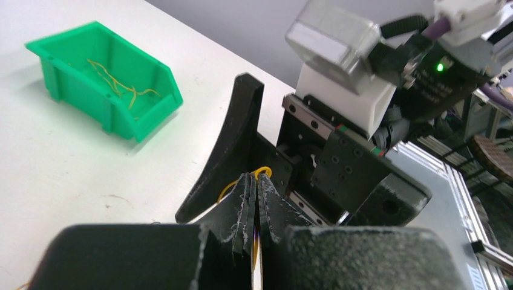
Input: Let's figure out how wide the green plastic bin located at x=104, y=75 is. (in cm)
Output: Looks like 13.4 centimeters.
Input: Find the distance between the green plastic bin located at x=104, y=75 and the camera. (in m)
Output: Estimated at 0.459 meters.
